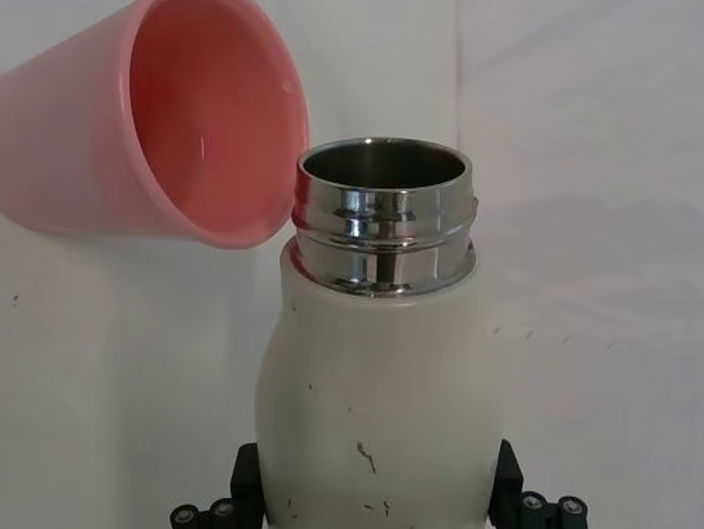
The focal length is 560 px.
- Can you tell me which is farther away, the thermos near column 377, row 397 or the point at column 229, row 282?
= point at column 229, row 282
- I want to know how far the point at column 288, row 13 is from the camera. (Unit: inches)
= 12.1
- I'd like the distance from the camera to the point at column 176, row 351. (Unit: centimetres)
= 22.9
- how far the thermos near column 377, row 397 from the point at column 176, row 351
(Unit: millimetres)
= 132
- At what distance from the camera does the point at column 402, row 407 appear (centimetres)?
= 12.5
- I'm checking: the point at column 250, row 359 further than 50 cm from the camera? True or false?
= False.
